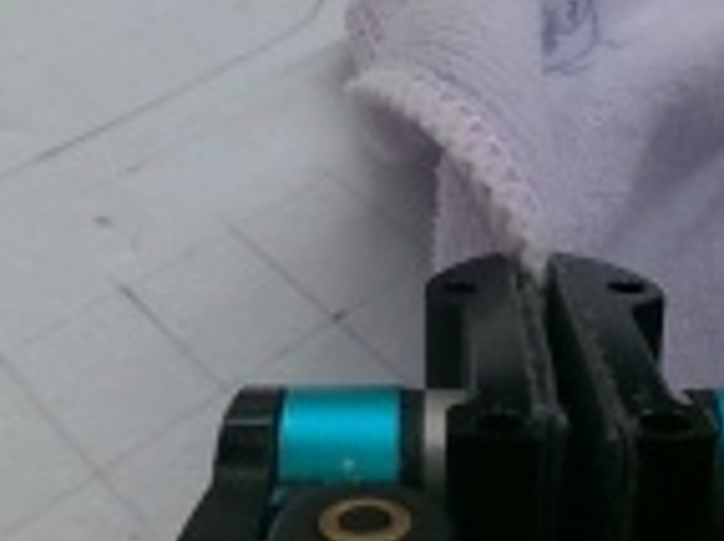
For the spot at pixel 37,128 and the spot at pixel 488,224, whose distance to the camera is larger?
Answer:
The spot at pixel 37,128
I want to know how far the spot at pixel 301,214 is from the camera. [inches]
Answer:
6.8 inches
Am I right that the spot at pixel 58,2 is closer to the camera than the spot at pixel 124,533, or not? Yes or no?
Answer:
No
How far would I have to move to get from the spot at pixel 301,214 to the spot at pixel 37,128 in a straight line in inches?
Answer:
1.9 inches
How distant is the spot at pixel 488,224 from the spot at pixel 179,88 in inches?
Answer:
3.8 inches
